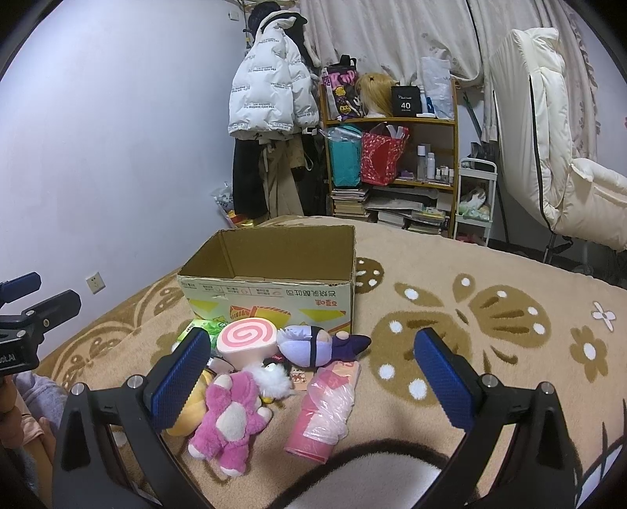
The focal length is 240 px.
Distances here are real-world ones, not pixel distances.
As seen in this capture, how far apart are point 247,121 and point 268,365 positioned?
38.98 inches

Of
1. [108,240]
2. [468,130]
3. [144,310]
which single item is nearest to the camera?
[144,310]

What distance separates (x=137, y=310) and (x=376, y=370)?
49.4 centimetres

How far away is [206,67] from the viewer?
1.02m

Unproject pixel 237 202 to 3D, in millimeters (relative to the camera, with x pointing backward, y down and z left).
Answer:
(-1291, -324, 424)

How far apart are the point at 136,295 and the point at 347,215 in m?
1.10

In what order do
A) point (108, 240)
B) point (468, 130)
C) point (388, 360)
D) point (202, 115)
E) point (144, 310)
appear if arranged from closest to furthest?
point (388, 360) → point (144, 310) → point (108, 240) → point (468, 130) → point (202, 115)

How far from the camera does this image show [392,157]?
1.02 metres

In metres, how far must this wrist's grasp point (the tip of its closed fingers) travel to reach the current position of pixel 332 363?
0.17

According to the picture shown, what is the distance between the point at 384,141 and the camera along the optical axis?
98.0 cm

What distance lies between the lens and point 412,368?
0.868 ft

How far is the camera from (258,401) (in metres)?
0.23

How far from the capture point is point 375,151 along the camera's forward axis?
1.03m

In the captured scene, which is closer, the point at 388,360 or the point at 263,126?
the point at 388,360

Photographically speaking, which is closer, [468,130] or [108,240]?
[108,240]

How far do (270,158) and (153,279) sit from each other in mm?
941

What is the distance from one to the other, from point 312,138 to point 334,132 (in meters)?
0.25

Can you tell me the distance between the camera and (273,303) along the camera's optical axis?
11.53 inches

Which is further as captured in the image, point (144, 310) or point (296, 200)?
point (296, 200)

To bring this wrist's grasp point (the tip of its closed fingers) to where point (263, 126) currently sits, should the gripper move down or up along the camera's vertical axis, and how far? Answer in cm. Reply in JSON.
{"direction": "up", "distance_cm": 62.0}

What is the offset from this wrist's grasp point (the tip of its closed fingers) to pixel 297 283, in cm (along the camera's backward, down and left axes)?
(-13.8, -1.0, 1.9)

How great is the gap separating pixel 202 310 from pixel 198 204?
3.754 feet

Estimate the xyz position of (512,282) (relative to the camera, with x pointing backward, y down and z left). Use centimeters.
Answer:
(-36.1, 4.5, -40.0)

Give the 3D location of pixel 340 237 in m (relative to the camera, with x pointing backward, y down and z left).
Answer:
(-0.384, -0.036, -0.044)

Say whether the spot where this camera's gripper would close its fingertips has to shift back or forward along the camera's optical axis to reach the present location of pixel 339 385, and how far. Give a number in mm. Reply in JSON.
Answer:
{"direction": "forward", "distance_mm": 115}

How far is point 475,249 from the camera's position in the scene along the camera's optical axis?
0.50m

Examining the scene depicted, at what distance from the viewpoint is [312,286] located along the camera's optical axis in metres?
0.27
